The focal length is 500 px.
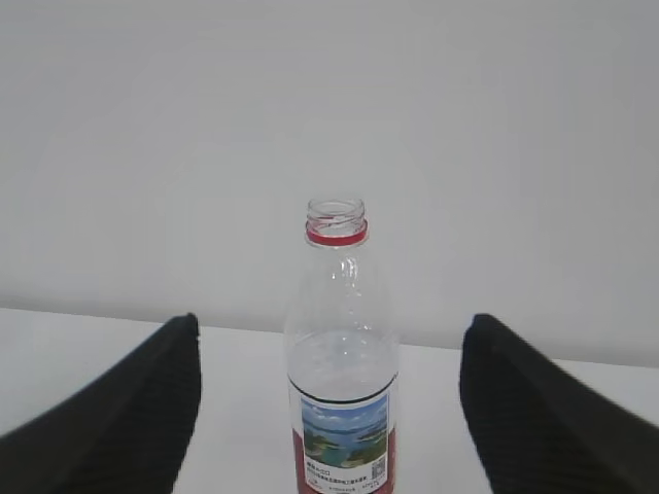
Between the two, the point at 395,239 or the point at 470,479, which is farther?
the point at 395,239

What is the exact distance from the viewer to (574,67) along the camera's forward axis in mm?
393

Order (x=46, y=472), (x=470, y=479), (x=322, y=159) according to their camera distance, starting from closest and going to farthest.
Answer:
(x=46, y=472) → (x=470, y=479) → (x=322, y=159)

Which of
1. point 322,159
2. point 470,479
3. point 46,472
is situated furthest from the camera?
point 322,159

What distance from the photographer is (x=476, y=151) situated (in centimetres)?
43.5

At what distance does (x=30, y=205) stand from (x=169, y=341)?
537 mm

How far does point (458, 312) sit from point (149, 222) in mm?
330

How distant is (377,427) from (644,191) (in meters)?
0.310

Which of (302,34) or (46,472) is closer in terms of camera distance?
(46,472)

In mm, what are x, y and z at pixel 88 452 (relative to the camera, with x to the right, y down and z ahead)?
(-32, 30, 68)

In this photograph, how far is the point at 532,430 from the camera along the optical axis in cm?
8.3

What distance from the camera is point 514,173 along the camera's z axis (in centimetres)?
43.7

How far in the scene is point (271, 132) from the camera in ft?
1.516

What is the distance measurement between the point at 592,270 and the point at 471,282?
0.349 feet

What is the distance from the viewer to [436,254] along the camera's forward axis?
483mm

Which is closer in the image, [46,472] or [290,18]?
[46,472]

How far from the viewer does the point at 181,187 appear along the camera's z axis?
1.656ft

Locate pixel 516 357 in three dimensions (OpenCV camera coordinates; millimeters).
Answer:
(34, 24, 93)

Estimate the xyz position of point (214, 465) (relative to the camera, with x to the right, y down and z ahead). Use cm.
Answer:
(-8.7, 17.7, 38.0)

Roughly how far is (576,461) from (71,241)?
584 millimetres

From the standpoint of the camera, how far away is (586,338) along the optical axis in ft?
1.610

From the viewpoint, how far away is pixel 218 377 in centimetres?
47.1

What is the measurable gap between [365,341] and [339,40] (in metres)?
0.264
